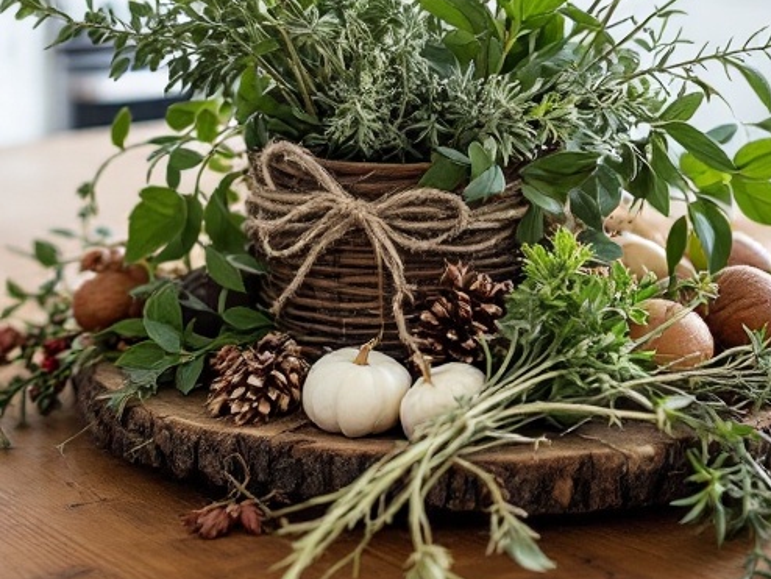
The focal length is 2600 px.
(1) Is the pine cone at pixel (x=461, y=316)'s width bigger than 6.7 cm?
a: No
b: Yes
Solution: a
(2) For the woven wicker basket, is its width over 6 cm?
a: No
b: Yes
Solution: b
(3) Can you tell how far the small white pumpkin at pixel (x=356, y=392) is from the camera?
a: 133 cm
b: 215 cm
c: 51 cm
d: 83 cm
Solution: a
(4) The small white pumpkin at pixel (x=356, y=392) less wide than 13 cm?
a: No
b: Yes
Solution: b
